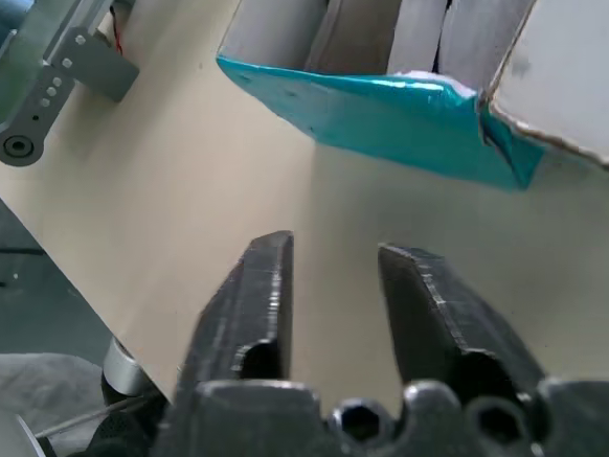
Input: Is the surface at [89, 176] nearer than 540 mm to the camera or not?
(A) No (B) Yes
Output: B
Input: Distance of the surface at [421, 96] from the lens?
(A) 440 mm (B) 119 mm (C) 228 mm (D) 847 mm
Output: B
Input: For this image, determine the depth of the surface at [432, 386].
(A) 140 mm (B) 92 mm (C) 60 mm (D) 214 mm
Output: C
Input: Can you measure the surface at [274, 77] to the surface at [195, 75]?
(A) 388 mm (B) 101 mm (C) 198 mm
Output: C
